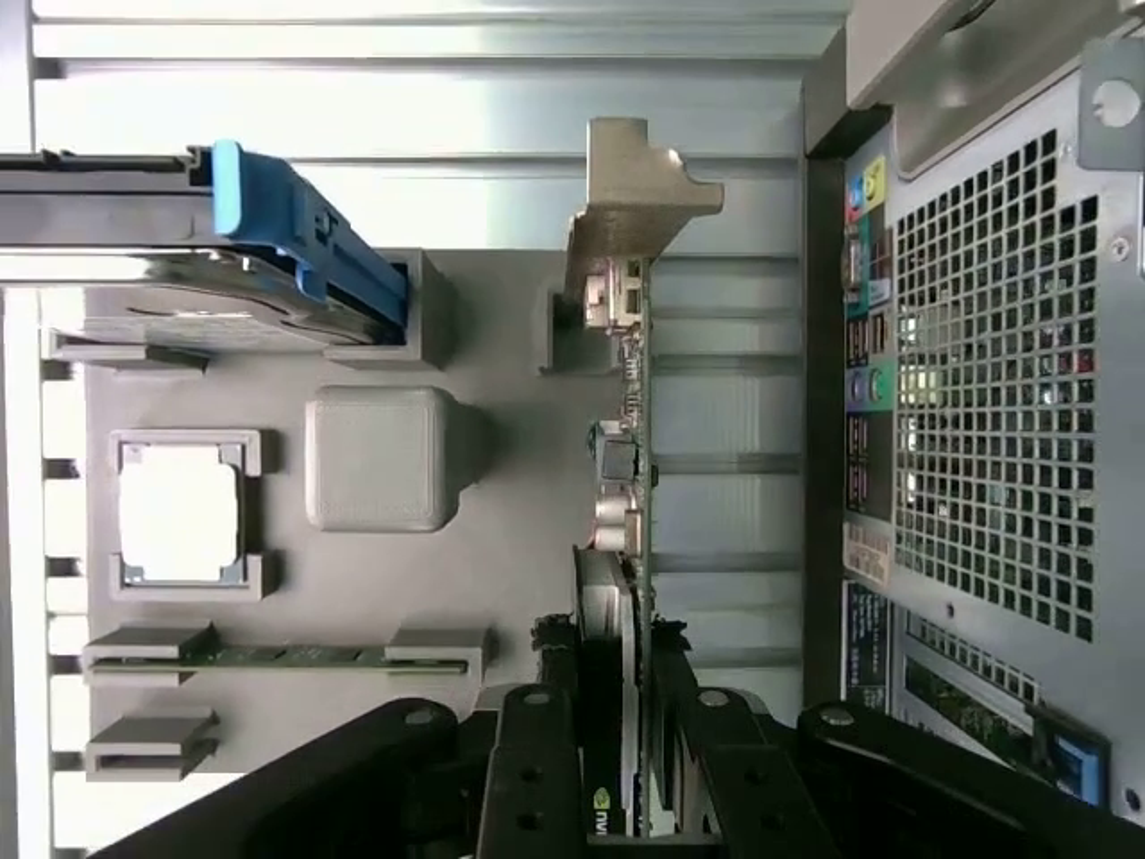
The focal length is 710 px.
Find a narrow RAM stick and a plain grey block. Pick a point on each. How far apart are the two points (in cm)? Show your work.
Narrow RAM stick: pixel (269, 657), depth ≈ 26.5 cm
Plain grey block: pixel (380, 460), depth ≈ 13.9 cm
Difference in the image plane ≈ 11.0 cm
Depth difference = 26.5 − 13.9 = 12.6 cm
Total distance = √(difference in the image plane² + depth difference²) = √(11.0² + 12.6²) = 16.7 cm
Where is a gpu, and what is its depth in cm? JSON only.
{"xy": [616, 467], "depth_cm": 14.9}
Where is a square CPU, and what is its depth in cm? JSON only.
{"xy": [181, 509], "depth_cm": 26.3}
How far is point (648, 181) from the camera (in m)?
0.115
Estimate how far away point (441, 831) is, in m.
0.097
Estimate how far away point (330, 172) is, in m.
0.282
